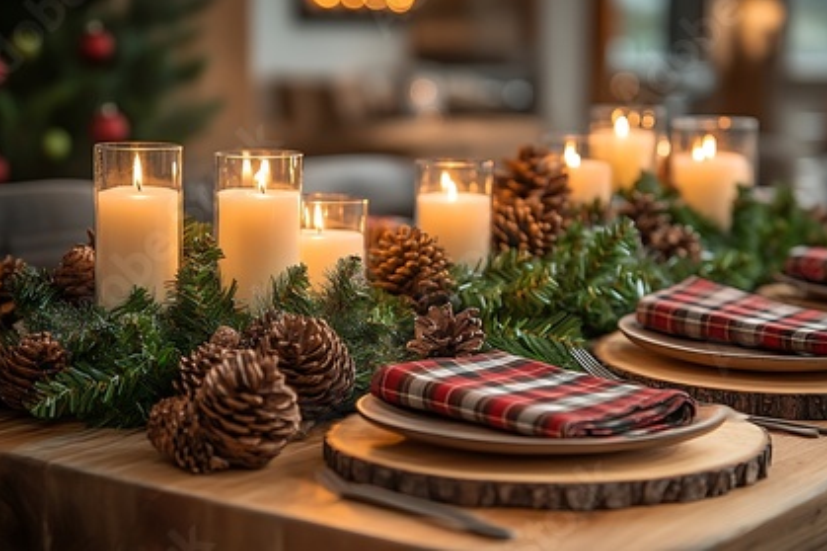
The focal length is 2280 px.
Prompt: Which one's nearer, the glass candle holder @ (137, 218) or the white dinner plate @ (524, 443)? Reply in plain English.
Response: The white dinner plate, I think.

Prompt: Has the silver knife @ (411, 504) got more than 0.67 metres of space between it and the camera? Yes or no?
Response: Yes

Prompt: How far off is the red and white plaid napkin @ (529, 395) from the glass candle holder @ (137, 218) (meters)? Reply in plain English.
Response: 0.37 metres

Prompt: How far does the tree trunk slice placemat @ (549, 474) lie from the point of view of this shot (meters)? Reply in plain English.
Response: Estimated at 1.53 metres.

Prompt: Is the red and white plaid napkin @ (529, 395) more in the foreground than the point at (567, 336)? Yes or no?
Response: Yes

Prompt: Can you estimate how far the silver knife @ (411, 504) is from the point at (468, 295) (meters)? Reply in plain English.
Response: approx 0.43 metres

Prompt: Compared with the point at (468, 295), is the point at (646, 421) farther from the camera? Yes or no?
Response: No

